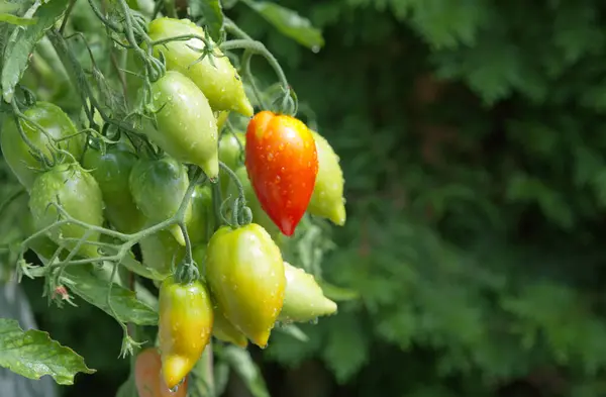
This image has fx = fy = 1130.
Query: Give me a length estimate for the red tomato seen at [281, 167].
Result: 6.5 cm
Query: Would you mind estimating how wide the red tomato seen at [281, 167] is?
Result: 3.7 cm
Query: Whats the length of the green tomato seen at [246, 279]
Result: 6.2 cm
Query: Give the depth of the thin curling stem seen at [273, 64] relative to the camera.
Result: 60.9 cm
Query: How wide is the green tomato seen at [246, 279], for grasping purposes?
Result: 3.8 cm
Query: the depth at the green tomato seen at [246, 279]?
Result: 56.6 cm
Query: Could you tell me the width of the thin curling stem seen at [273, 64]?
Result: 0.5 cm
